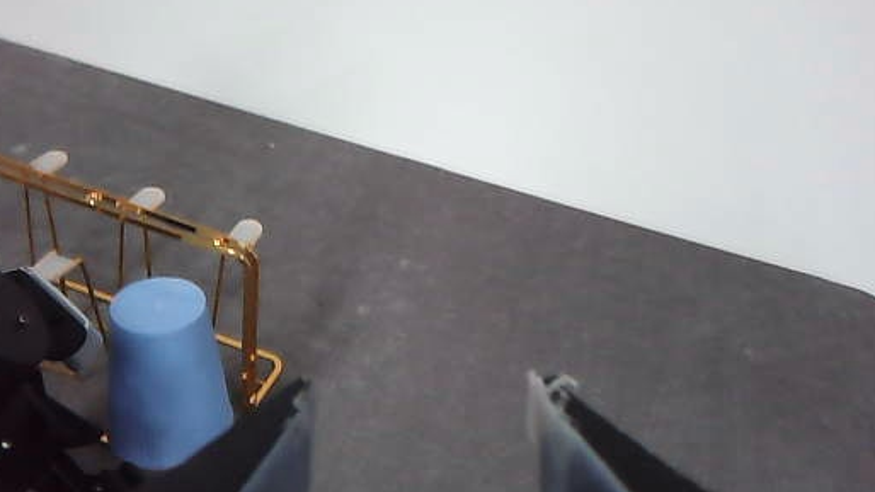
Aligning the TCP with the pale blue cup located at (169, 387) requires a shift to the left.
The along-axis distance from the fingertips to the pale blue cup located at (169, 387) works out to 30.9 centimeters.
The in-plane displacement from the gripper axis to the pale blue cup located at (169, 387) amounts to 16.6 centimeters left and 18.0 centimeters down.
